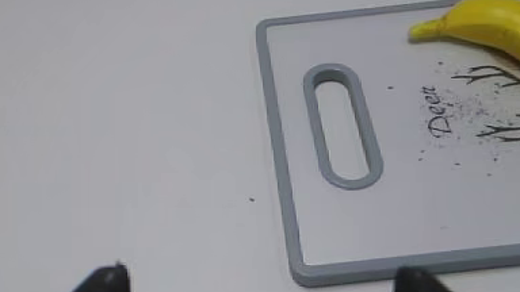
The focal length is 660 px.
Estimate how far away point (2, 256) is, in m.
0.401
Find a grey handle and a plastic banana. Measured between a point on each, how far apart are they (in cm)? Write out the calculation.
Grey handle: pixel (321, 73), depth ≈ 48.2 cm
Plastic banana: pixel (513, 26), depth ≈ 46.0 cm
Difference in the image plane ≈ 13.3 cm
Depth difference = 48.2 − 46.0 = 2.2 cm
Distance = √(difference in the image plane² + depth difference²) = √(13.3² + 2.2²) = 13.5 cm
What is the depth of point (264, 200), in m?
0.417
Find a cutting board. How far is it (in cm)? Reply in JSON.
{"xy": [475, 180], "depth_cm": 41.4}
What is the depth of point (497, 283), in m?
0.375
